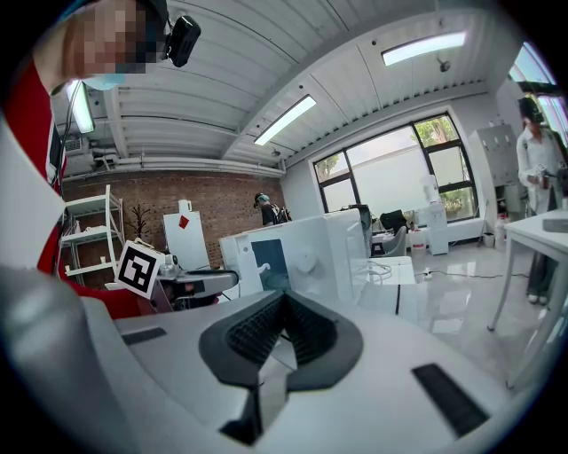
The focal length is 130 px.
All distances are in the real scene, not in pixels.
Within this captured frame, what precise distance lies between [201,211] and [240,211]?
2.838 feet

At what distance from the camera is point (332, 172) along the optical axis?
3.09 meters

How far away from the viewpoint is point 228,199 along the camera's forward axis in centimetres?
276.5

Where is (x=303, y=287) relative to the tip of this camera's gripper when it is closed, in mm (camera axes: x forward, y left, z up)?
(139, -43, -67)

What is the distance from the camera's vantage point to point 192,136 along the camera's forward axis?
1.79m

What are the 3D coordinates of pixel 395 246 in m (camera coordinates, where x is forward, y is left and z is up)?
(1.071, -1.052, -0.197)

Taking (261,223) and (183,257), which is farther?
(261,223)

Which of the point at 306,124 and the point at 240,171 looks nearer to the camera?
the point at 306,124

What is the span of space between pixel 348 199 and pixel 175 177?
366.8 centimetres

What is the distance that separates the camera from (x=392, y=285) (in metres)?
0.33

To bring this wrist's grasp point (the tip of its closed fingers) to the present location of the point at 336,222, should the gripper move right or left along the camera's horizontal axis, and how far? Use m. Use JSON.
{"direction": "right", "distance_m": 0.100}

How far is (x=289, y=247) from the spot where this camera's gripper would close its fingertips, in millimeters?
149

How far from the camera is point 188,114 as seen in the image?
135.3 cm

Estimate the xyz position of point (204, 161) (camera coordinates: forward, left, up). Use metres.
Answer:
(2.113, 1.477, 1.168)

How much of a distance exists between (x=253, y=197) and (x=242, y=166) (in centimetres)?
79.1

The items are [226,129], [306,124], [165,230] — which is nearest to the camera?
[165,230]

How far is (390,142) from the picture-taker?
6.901 ft

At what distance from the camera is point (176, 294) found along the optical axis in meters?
0.16

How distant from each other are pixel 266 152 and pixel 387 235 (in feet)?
10.36

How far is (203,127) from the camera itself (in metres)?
1.54

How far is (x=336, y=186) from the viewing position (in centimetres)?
307.6

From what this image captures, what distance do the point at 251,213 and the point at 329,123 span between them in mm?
2590

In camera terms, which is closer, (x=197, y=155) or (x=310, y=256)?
(x=310, y=256)

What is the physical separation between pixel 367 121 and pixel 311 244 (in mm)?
3212

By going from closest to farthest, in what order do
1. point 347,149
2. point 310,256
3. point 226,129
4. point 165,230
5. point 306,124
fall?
point 310,256
point 165,230
point 226,129
point 306,124
point 347,149

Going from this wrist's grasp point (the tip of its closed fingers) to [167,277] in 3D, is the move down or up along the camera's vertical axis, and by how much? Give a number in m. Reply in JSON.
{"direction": "down", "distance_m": 0.023}

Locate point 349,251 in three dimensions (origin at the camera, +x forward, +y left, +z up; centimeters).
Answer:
(26.6, -13.5, -5.5)
